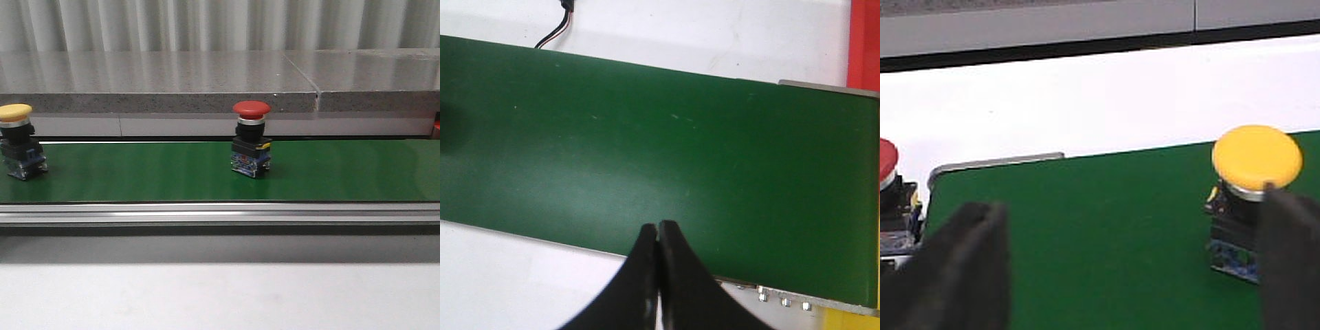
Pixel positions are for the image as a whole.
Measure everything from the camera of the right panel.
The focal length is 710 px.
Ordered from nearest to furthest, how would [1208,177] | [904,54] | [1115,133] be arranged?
1. [1208,177]
2. [1115,133]
3. [904,54]

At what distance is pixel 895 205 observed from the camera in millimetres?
453

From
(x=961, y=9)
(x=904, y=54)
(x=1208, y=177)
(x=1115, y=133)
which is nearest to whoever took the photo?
(x=1208, y=177)

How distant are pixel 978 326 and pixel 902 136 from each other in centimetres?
47.6

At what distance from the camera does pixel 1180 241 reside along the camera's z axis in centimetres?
37.7

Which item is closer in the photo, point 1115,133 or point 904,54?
point 1115,133

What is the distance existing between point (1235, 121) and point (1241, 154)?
0.707 feet

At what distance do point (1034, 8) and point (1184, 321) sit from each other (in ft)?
1.049

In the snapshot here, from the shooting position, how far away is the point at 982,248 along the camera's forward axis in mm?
104

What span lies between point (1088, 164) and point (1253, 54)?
23.2 centimetres

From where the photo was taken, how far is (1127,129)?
0.538m

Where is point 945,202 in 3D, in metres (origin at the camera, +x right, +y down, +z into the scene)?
(-0.086, 0.020, 0.411)

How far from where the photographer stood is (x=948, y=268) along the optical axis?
9.4 cm

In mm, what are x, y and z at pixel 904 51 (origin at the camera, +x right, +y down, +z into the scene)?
(-166, -96, 608)

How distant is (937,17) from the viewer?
57.9 cm

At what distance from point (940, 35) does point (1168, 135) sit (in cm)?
21.3

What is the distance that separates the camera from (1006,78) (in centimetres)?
59.2

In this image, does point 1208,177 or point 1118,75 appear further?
point 1118,75

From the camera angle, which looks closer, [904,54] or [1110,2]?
[1110,2]

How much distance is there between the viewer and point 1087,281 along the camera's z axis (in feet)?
1.201

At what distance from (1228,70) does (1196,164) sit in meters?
0.185

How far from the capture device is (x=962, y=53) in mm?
612

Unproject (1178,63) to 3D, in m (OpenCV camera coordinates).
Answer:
(0.066, -0.084, 0.588)
